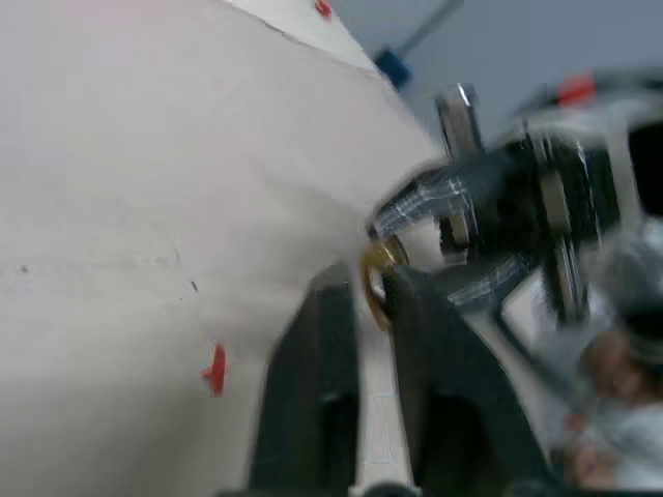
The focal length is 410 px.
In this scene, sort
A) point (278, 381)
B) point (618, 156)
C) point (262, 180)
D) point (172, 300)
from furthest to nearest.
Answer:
1. point (262, 180)
2. point (618, 156)
3. point (172, 300)
4. point (278, 381)

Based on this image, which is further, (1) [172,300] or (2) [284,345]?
(1) [172,300]

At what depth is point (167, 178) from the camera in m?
0.153

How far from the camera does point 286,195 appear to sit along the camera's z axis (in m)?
0.219

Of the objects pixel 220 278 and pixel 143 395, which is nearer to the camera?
pixel 143 395

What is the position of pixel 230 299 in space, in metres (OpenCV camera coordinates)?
(-0.035, 0.018, 0.144)

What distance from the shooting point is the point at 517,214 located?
0.513 ft

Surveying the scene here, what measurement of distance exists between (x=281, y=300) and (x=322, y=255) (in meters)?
0.053

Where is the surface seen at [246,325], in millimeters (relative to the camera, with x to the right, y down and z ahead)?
(-30, 26, 143)

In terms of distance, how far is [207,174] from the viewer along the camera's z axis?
17.6 cm

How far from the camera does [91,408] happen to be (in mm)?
90

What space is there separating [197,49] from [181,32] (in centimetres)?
1.2

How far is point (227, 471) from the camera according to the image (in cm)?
10.6

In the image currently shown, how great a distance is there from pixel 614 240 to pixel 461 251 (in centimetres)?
5.6

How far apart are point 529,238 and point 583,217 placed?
0.065ft

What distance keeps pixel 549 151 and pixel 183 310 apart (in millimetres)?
138

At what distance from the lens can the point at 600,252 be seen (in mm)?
154

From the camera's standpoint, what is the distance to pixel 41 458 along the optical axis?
0.079 metres

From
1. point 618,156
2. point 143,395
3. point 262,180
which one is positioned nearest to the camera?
point 143,395

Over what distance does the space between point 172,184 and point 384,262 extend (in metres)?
0.092

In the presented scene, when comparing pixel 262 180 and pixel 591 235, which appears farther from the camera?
pixel 262 180

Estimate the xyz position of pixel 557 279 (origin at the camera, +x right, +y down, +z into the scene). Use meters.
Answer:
(0.088, 0.011, 0.157)

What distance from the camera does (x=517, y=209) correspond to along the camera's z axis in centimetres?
15.6
